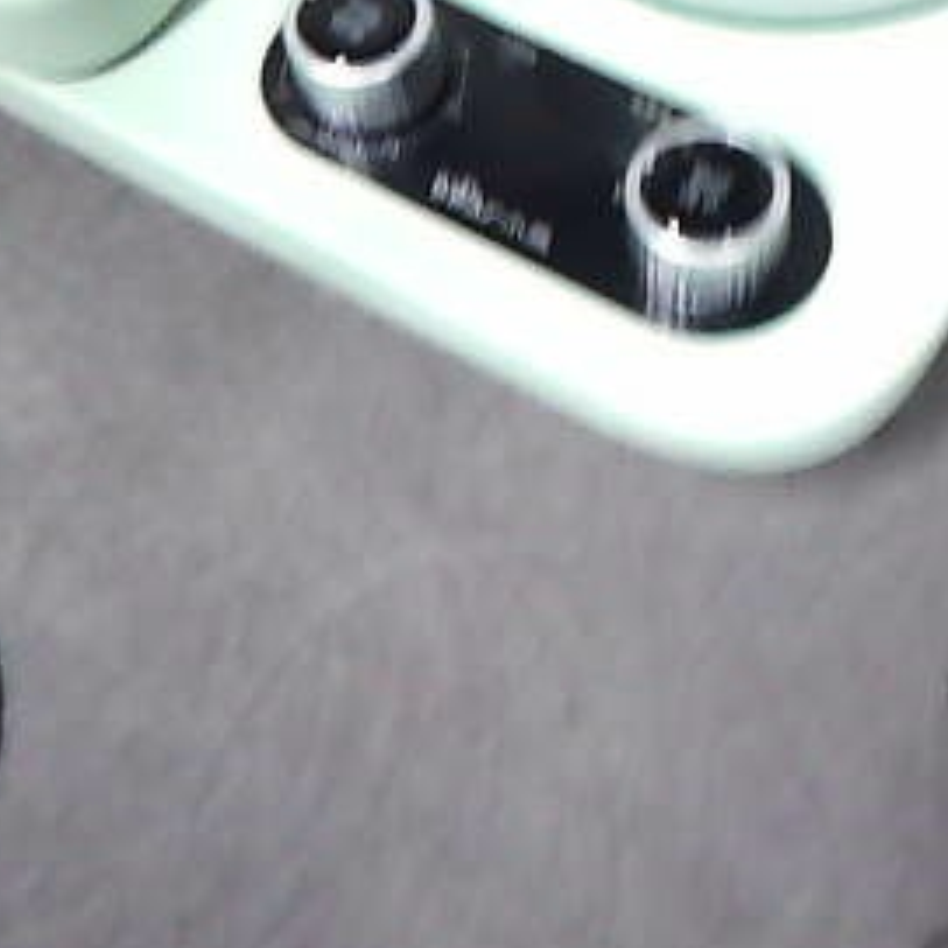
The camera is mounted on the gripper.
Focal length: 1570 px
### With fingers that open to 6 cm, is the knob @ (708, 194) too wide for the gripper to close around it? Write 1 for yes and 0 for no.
0

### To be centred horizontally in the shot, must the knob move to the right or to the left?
left

